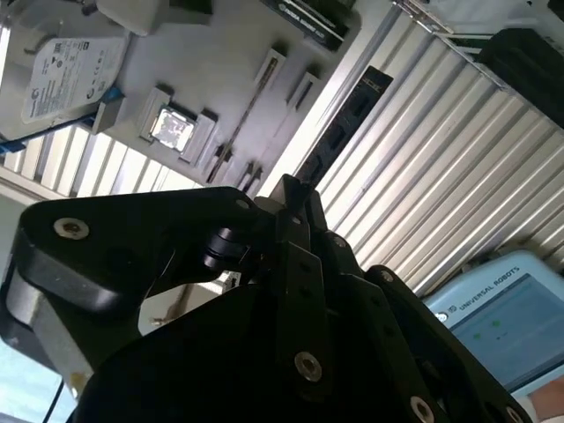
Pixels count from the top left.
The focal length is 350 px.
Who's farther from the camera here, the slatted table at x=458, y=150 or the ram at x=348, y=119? the slatted table
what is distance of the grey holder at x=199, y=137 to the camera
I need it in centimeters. 33.9 centimeters
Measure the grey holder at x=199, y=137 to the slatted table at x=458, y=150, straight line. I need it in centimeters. 26.2 centimeters
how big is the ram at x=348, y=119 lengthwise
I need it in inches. 2.1 inches
